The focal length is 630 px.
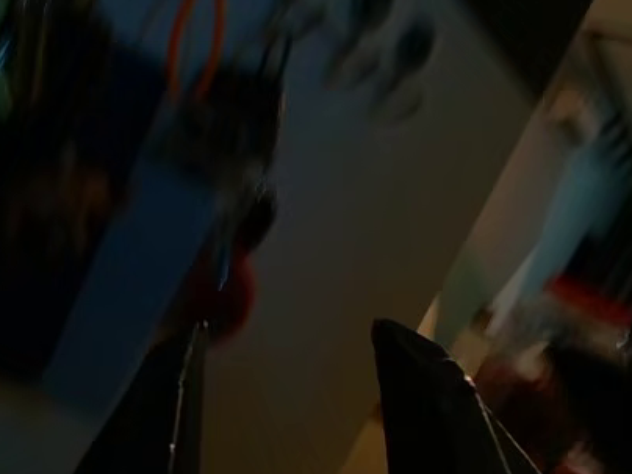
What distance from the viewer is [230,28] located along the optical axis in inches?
8.67

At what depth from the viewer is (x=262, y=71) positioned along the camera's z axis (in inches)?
9.31

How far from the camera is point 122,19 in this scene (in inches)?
7.16

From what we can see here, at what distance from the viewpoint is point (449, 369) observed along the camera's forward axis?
9.1 centimetres

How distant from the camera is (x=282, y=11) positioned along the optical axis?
9.45 inches

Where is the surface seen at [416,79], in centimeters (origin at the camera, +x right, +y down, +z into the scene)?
(5.0, -7.9, 32.9)

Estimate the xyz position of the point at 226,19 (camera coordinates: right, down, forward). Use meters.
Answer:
(-0.031, -0.075, 0.218)

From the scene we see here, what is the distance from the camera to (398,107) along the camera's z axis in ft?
1.073

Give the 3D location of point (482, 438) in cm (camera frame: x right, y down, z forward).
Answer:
(2.0, 2.4, 7.7)

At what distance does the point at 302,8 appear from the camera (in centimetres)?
24.8

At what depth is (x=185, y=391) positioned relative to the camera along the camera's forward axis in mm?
83

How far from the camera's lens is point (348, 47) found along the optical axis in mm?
279
